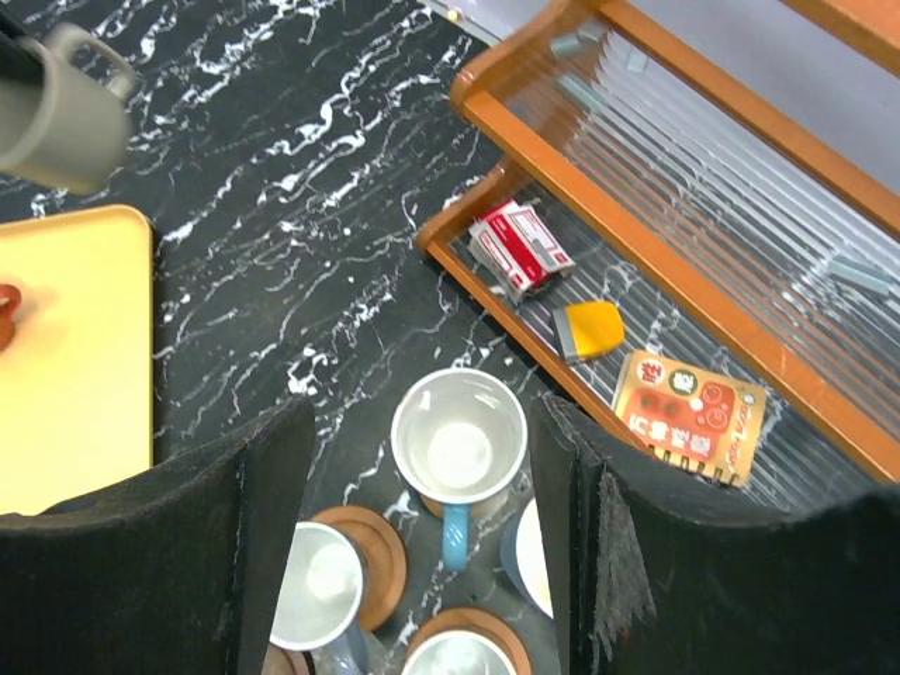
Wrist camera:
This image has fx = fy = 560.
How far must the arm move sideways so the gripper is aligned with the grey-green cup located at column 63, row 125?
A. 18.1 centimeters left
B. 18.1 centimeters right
A
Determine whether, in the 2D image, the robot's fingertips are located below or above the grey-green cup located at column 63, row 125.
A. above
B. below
B
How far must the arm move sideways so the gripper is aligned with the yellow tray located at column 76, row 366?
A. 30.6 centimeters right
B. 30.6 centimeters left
B
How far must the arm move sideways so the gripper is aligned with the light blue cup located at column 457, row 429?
1.4 centimeters right
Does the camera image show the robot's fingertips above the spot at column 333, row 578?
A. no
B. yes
B
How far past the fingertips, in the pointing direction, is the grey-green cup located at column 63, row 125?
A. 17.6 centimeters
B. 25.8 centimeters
A
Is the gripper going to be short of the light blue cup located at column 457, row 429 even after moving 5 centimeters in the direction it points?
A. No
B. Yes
B
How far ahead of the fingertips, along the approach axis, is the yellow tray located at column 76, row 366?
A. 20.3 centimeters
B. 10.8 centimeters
A
